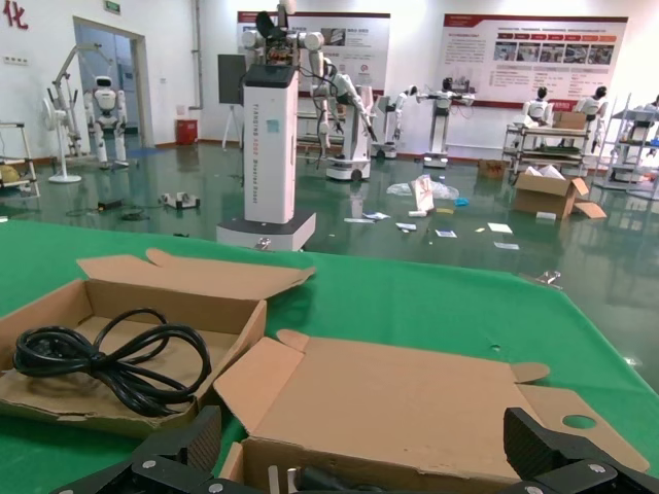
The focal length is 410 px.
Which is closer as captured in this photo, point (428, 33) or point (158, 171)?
point (158, 171)

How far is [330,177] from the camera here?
5.638 meters

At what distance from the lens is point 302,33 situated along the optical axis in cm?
255.3

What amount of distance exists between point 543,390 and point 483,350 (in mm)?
90

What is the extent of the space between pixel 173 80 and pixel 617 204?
22.323 ft

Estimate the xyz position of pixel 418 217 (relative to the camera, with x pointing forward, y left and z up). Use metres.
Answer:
(4.014, -0.862, 0.316)

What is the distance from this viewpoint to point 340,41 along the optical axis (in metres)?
6.525

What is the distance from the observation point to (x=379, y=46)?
6.445 meters

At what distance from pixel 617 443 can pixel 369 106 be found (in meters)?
5.732

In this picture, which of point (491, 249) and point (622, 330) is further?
point (491, 249)

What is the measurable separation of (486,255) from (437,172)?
11.217 ft

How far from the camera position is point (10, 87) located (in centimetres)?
460.3

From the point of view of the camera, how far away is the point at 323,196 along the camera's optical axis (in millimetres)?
4660

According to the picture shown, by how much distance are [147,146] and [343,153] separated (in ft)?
11.651

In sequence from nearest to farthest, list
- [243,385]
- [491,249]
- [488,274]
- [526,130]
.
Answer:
1. [243,385]
2. [488,274]
3. [491,249]
4. [526,130]

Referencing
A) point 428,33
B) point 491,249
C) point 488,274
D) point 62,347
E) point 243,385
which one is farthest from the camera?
point 428,33

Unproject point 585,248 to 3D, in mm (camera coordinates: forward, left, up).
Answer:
(3405, -2159, 8)

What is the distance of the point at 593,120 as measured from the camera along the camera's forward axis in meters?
5.691

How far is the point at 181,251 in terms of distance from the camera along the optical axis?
0.771m

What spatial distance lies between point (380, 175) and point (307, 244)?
3.222 metres

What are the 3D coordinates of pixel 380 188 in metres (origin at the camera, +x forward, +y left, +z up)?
(5.175, -0.623, 0.776)

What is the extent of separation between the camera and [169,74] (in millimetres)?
6552

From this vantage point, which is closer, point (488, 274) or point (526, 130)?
point (488, 274)
